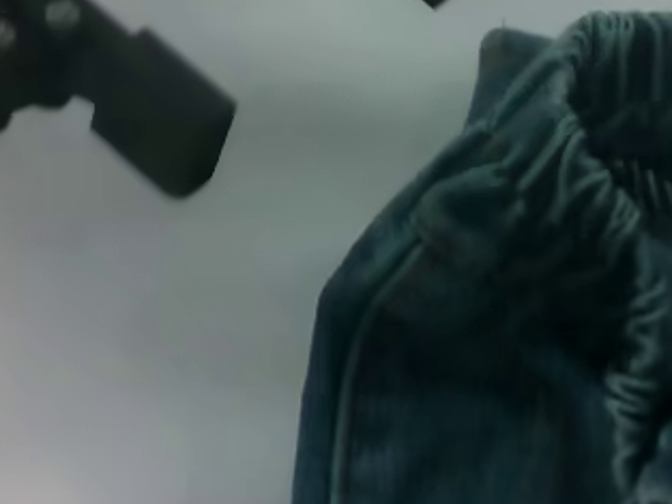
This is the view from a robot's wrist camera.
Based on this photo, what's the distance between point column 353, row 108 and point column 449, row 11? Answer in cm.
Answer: 4.4 cm
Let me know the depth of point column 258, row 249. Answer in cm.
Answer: 29.8 cm
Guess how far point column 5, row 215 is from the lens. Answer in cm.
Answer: 30.1 cm
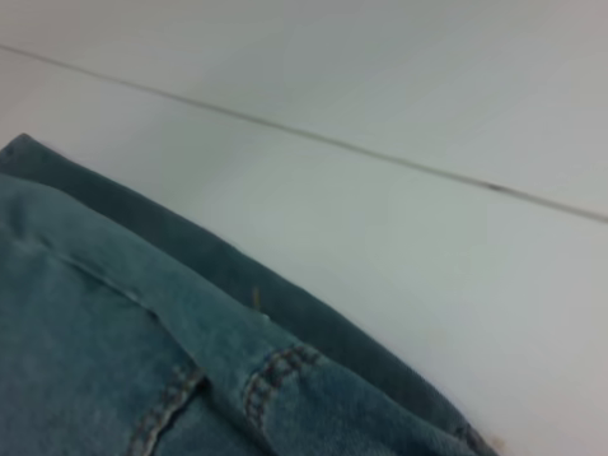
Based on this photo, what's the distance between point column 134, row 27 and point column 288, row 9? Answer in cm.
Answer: 14.6 cm
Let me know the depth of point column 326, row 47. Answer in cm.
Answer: 60.3 cm
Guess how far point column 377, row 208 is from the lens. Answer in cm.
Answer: 45.3 cm
